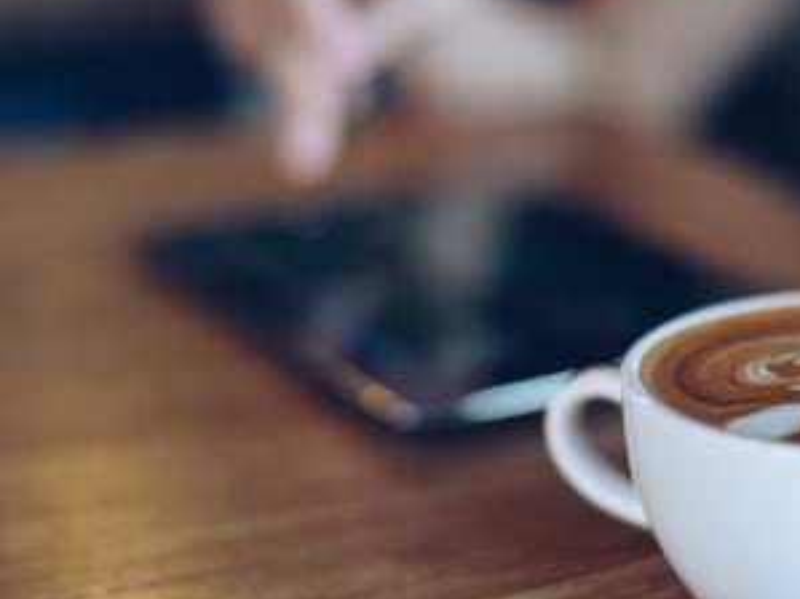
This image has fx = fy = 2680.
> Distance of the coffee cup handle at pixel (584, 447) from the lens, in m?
0.63m.
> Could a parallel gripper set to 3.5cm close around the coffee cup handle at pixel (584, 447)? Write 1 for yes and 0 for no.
1
